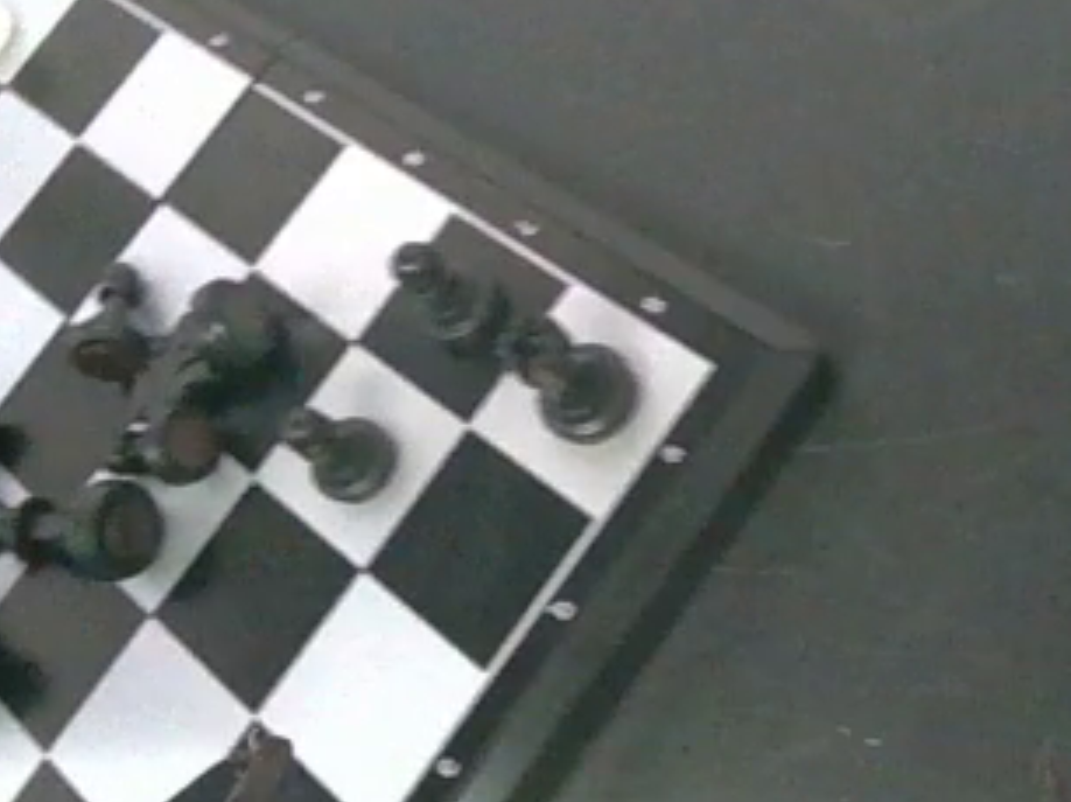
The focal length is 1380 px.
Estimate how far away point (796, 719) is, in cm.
22.4
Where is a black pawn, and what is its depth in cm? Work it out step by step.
Position in the image: (348, 457)
Edges: (287, 448), (390, 468)
Size in pixels = √((390 - 287)² + (468 - 448)²) = 105 px
Real size ≈ 1.9 cm
Distance from the camera = focal length · real size / size in pixels = 1380 · 1.9 / 105 = 25.0 cm
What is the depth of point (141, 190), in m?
0.293
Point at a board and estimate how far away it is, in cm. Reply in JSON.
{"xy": [425, 632], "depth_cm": 23.4}
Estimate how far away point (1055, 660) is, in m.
0.214
